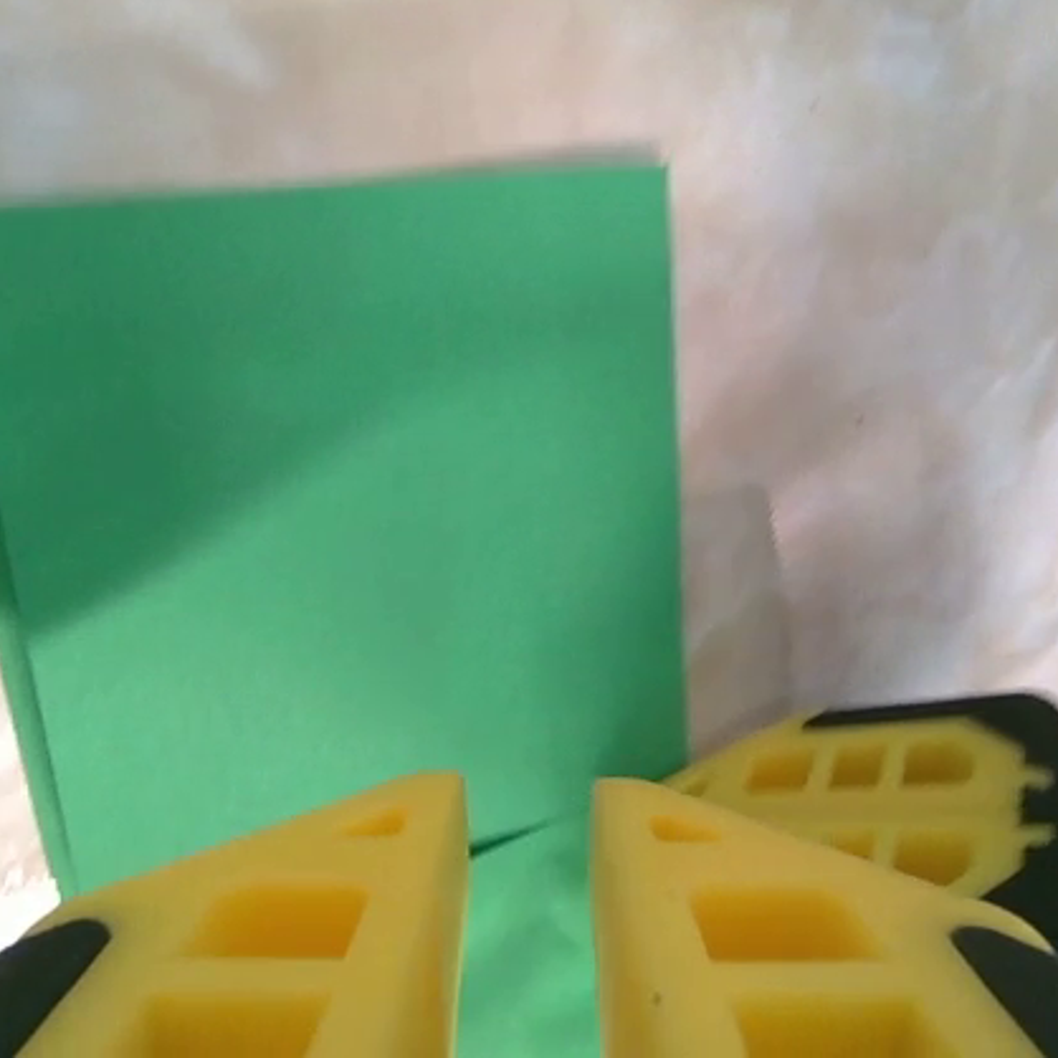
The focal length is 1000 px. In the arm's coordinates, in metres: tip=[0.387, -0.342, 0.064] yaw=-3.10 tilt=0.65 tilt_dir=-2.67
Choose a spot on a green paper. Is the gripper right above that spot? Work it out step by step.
Green paper: at (332, 474)
Going straight down, the gripper lands at: (332, 660)
Error right in the image ≈ 0.001 m
Error up in the image ≈ 0.025 m
Image right, in the arm's axes = (cos(yaw), sin(yaw)) = (cos(-3.10), sin(-3.10)) = (-0.999, -0.042)
Image up, in the arm's axes = (-sin(yaw), cos(yaw)) = (0.042, -0.999)
Move = error right × image right + error up × image up = 0.001 × (-0.999, -0.042) + 0.025 × (0.042, -0.999) = (0.000, -0.025) m
New position = tip + move = (0.387, -0.342) + (0.000, -0.025) = (0.387, -0.367) m
Distance to move = √(0.000² + (-0.025)²) = 0.025 m
Lined up (within 0.02 m)? 0.025 ≥ 0.02, so no
